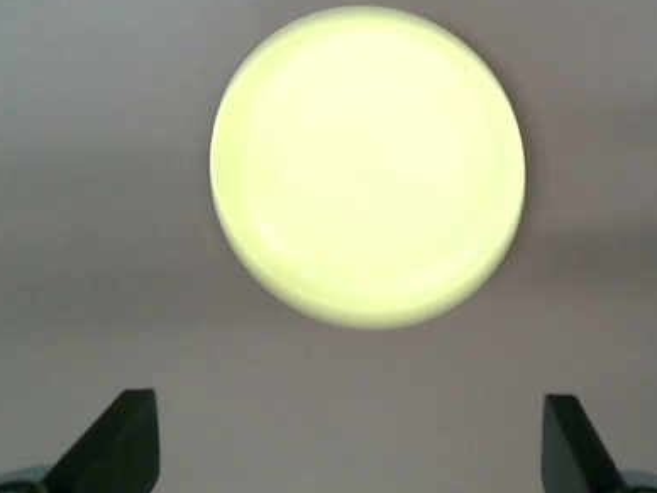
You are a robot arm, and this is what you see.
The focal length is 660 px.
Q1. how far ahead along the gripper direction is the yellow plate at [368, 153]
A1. Approximately 23.8 cm

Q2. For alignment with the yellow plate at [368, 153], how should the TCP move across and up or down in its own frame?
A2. 0.6 cm left, then 4.4 cm up

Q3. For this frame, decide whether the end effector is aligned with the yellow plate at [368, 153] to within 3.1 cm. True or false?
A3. False

